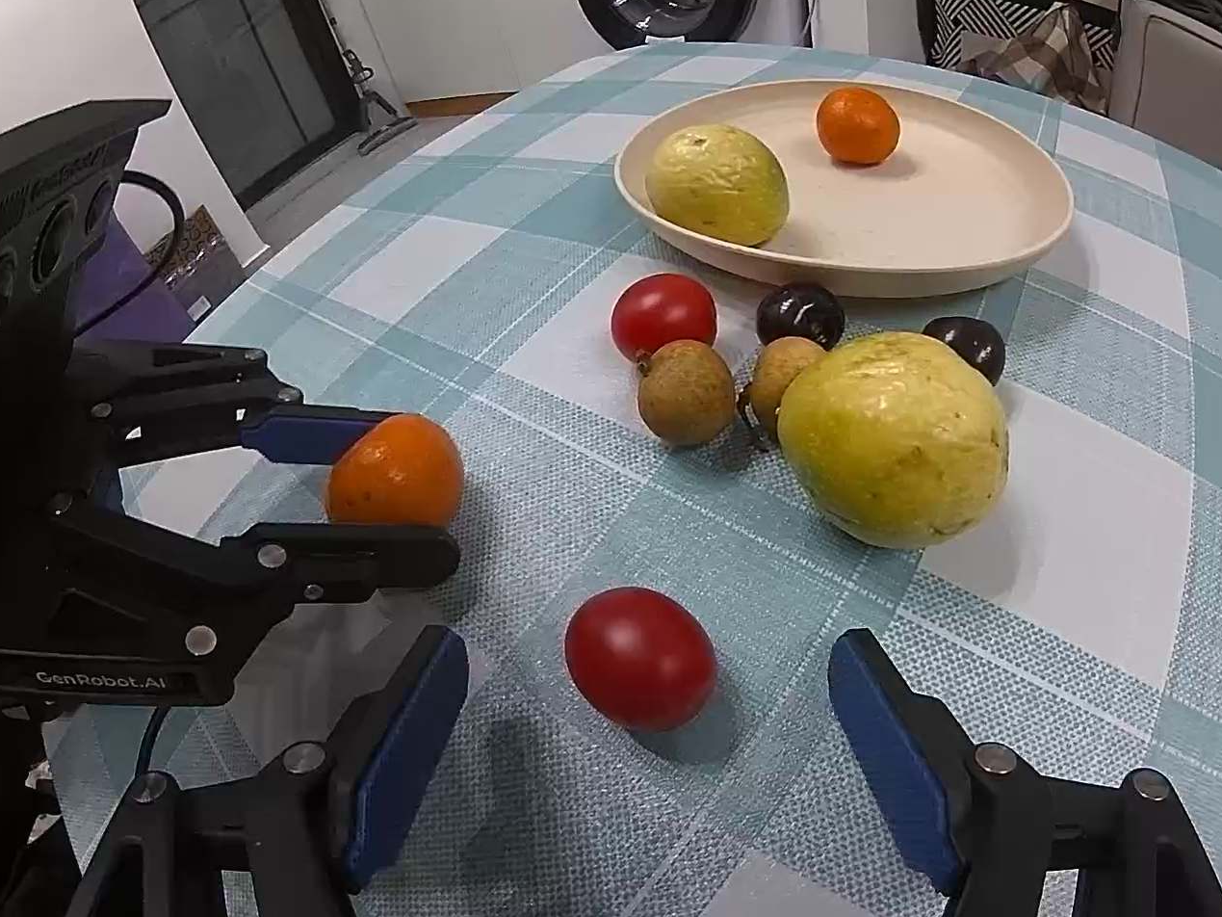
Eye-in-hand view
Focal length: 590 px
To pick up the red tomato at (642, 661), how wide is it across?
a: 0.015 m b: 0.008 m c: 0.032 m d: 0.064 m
c: 0.032 m
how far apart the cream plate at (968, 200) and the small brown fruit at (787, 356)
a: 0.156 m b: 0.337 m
a: 0.156 m
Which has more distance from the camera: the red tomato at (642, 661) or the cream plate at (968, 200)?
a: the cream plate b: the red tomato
a: the cream plate
